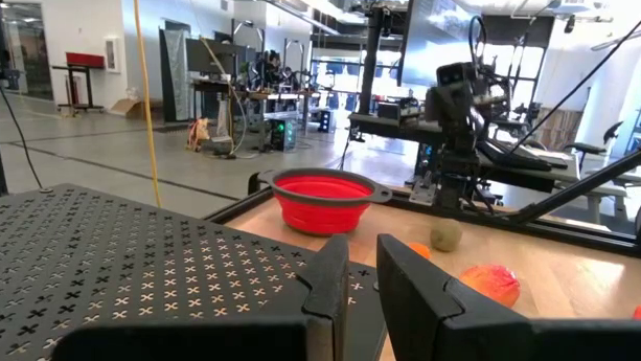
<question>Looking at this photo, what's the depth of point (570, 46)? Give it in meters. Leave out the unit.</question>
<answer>4.78</answer>
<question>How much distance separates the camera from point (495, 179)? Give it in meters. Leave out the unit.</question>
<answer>1.04</answer>
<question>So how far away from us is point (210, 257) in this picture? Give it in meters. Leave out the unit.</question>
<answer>0.22</answer>
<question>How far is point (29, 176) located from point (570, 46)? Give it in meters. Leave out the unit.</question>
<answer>6.69</answer>
